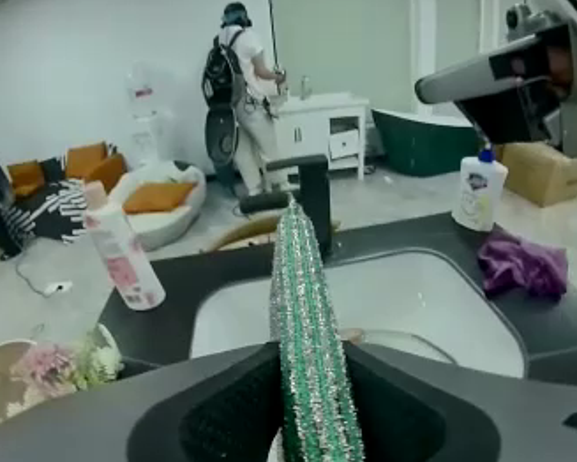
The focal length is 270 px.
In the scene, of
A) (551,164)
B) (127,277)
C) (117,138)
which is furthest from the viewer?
(117,138)

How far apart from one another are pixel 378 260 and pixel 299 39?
2723mm

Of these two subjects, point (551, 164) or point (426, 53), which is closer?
point (551, 164)

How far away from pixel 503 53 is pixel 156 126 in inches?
107.49

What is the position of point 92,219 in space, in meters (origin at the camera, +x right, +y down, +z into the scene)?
(-0.266, -0.012, 0.320)

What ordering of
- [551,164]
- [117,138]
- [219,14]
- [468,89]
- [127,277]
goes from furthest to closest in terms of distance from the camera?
1. [117,138]
2. [219,14]
3. [551,164]
4. [127,277]
5. [468,89]

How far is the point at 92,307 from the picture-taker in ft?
4.833

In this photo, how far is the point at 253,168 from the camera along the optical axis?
90.78 inches

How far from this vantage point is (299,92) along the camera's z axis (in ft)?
8.499

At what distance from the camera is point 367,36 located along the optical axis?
2337 mm

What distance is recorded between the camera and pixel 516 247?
0.376 metres

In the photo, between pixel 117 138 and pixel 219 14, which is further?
pixel 117 138

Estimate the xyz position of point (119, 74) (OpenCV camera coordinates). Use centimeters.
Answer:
(-173.6, -154.3, 220.5)

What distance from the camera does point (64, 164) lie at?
2.498m

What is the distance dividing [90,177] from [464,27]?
432.6 cm

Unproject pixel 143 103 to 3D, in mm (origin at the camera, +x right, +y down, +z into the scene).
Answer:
(-1358, -1165, 2164)

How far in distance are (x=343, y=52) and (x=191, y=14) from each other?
157.3 centimetres

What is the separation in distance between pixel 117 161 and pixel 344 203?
94.89 inches

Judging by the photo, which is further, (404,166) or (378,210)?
(404,166)

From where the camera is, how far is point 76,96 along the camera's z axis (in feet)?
7.330

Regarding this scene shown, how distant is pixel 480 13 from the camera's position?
2115 mm

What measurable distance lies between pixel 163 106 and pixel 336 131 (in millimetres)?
1755

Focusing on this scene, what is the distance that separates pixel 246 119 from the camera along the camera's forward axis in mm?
2044
